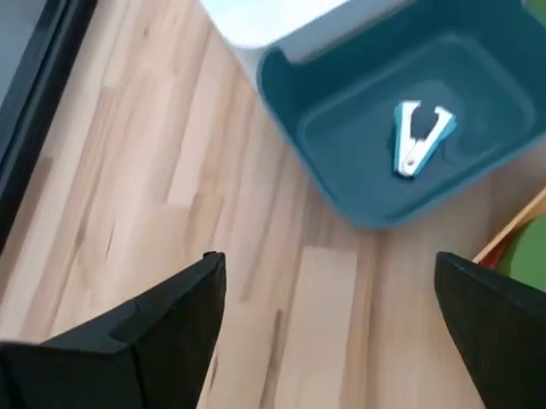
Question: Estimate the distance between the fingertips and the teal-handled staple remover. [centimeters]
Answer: 19.9 centimetres

